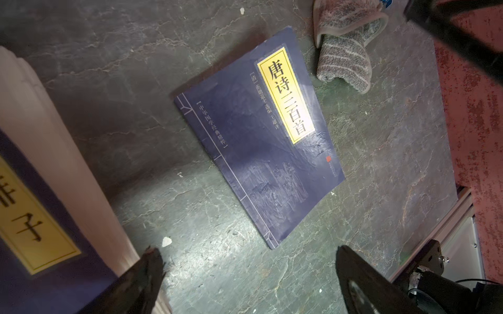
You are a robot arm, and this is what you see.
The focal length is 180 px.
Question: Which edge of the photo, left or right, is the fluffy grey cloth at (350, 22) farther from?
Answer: left

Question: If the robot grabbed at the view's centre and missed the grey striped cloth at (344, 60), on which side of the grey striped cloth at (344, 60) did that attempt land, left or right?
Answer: left

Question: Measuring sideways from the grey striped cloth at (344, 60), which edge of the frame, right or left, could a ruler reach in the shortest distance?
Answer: right

